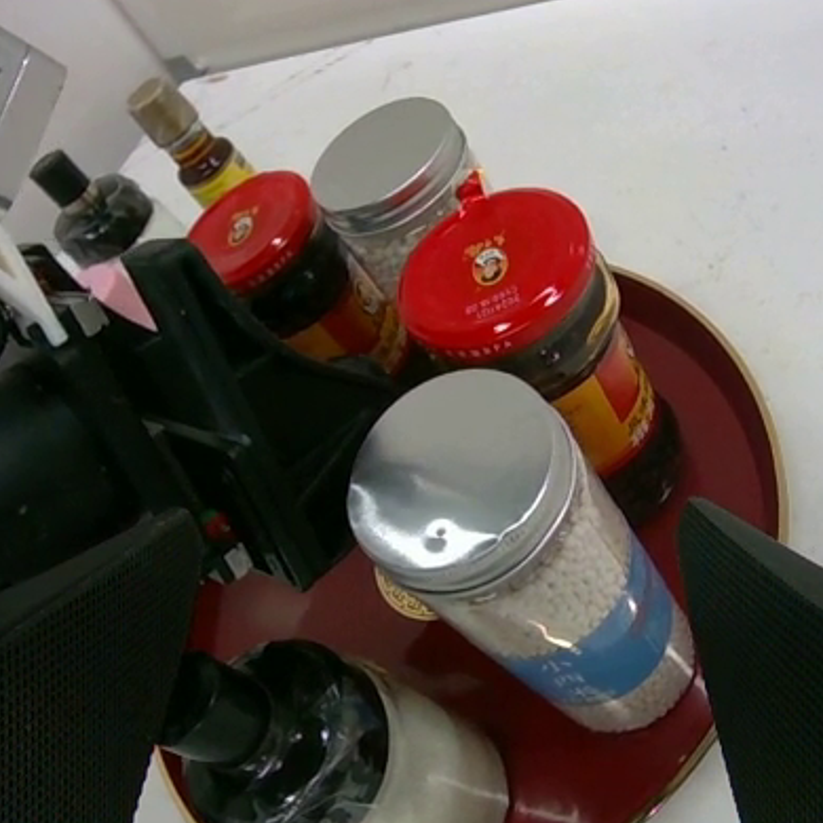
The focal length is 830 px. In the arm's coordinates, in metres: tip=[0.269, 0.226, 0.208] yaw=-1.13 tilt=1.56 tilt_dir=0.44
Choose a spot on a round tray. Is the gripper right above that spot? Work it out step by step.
Round tray: pixel (589, 792)
Where the gripper would land: (679, 767)
Offset right in the image ≈ -0.037 m
Offset up in the image ≈ 0.001 m
Image right, in the arm's axes = (cos(yaw), sin(yaw)) = (cos(-1.13), sin(-1.13)) = (0.427, -0.904)
Image up, in the arm's axes = (-sin(yaw), cos(yaw)) = (0.904, 0.427)
Move = offset right · image right + offset up · image up = -0.037 · (0.427, -0.904) + 0.001 · (0.904, 0.427) = (-0.015, 0.034) m
Target = tip + move = (0.269, 0.226) + (-0.015, 0.034) = (0.254, 0.260) m
Length of the move = √((-0.015)² + 0.034²) = 0.037 m
Lined up (within 0.02 m)? 0.037 ≥ 0.02, so no
